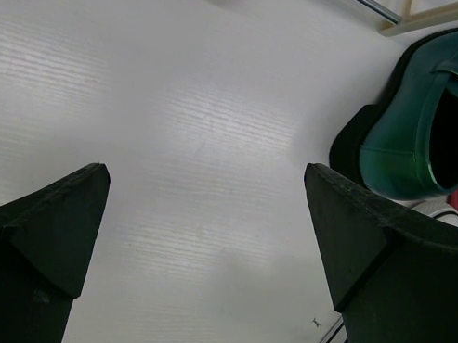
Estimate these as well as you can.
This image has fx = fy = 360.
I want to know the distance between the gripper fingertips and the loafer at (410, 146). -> 0.239 meters
